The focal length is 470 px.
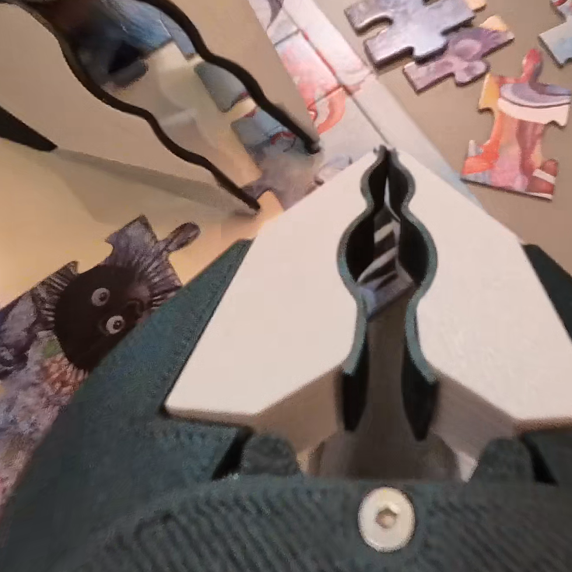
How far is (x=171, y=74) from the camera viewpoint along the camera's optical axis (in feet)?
0.673

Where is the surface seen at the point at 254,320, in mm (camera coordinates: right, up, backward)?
(-4, -5, -83)

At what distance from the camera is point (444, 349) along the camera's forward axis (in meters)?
0.073

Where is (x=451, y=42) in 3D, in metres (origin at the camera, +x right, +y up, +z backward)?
(0.067, 0.100, -0.170)

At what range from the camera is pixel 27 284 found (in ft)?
0.688

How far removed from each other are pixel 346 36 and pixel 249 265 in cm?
14.1

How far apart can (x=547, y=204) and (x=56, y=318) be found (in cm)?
18.7

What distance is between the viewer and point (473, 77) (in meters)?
0.165

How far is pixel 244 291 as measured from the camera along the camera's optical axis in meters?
0.088

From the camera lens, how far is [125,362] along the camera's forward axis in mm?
81

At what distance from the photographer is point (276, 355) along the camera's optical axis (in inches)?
3.04

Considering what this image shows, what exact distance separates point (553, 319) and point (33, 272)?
0.195 m

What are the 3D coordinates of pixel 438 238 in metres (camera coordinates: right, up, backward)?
(0.031, 0.009, -0.091)

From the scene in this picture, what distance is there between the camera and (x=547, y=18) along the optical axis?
6.27 inches

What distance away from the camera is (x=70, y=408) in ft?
0.254
